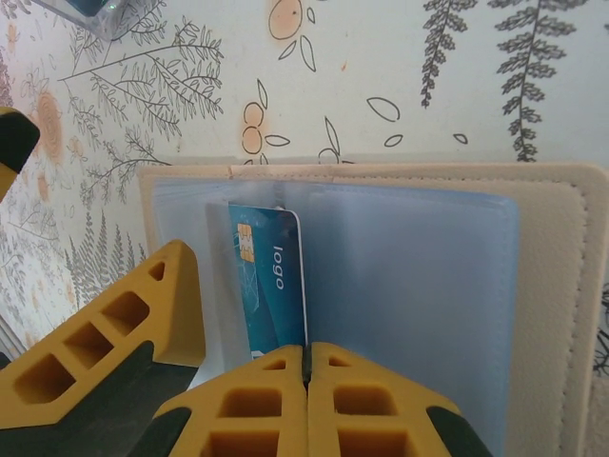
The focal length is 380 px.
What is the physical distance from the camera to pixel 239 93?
123 millimetres

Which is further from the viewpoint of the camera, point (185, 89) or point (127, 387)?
point (185, 89)

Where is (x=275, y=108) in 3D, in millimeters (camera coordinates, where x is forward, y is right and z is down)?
(113, -9, -36)

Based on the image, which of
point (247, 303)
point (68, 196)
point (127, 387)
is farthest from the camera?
point (68, 196)

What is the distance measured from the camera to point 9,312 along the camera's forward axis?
457 millimetres

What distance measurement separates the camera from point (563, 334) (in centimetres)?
7.3

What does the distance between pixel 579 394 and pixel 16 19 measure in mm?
345

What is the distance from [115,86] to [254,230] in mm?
123

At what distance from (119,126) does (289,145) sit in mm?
113

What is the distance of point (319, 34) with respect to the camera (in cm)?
9.9

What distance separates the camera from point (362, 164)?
0.318 ft

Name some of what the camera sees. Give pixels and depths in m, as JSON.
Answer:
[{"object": "card holder", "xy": [409, 276], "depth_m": 0.089}]

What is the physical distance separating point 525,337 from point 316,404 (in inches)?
1.84

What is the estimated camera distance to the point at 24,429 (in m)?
0.082

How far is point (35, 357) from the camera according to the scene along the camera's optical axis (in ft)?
0.300

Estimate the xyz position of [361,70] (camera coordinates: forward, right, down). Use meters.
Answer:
(0.093, 0.014, -0.039)

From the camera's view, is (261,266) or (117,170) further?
(117,170)

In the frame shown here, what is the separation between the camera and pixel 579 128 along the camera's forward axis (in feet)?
0.219
